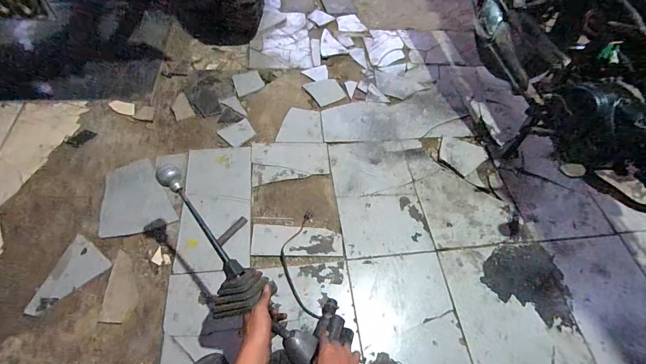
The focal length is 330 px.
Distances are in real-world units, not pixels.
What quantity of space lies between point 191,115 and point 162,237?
425mm

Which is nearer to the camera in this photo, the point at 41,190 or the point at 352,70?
the point at 41,190

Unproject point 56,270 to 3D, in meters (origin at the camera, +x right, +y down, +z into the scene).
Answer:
(-0.621, 0.205, 0.757)

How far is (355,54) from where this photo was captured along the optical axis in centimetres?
129.5

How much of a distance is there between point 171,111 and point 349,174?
617 millimetres

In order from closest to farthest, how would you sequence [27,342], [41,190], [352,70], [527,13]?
[27,342] < [41,190] < [527,13] < [352,70]

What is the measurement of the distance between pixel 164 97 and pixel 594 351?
1378 millimetres

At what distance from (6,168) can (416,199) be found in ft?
3.753

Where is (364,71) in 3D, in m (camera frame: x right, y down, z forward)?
(0.161, -0.427, 1.257)

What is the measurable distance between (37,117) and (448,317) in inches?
50.23

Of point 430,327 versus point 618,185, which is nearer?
point 430,327

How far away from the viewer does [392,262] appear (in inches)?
33.52

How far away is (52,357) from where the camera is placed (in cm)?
66.7

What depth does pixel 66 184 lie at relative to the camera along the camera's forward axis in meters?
0.883

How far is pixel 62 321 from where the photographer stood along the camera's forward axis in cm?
70.5

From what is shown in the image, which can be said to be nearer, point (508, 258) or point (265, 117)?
point (508, 258)

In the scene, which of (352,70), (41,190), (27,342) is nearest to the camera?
(27,342)

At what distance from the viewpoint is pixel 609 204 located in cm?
97.7

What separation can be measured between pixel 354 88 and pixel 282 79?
26.2cm

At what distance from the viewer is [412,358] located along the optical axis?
2.383 feet

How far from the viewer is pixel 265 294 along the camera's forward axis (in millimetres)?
595

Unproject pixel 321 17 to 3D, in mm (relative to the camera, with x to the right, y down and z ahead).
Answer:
(-8, -703, 1388)

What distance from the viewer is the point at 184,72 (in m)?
1.150
